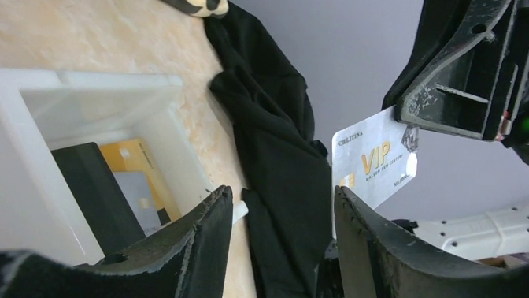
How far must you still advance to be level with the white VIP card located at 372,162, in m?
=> ~0.025 m
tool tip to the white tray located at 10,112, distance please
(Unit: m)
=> ~0.117 m
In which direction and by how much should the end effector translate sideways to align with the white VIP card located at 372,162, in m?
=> 0.046 m right
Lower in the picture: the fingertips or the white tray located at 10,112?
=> the fingertips
